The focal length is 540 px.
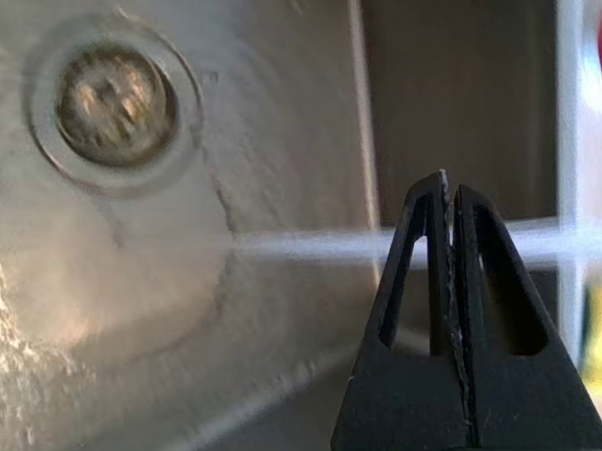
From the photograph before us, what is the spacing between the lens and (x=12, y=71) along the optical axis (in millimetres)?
333

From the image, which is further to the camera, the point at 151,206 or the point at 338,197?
the point at 338,197

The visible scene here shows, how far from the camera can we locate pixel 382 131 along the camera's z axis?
0.518 metres

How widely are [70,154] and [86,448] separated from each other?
0.196m

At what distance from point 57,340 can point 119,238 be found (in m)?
0.073

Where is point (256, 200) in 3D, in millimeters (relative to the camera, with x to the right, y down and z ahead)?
(-35, -20, 460)

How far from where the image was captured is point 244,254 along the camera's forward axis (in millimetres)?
458

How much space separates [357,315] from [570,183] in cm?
25.3

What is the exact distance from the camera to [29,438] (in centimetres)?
36.5

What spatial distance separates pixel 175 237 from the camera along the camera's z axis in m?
0.415

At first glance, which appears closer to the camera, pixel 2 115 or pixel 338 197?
pixel 2 115

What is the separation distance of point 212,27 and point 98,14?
83 mm

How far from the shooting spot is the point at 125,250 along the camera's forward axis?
391mm

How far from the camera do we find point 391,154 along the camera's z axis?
0.518 m

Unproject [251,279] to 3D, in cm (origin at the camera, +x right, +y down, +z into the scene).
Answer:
(-3.9, 4.5, 46.6)

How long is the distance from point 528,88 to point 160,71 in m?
0.278

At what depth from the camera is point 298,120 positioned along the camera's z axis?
0.479 m

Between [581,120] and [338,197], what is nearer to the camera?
[581,120]

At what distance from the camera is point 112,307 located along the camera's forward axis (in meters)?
0.390

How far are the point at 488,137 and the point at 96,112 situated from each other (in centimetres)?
29.8

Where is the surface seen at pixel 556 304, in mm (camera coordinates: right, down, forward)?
(215, 67, 427)
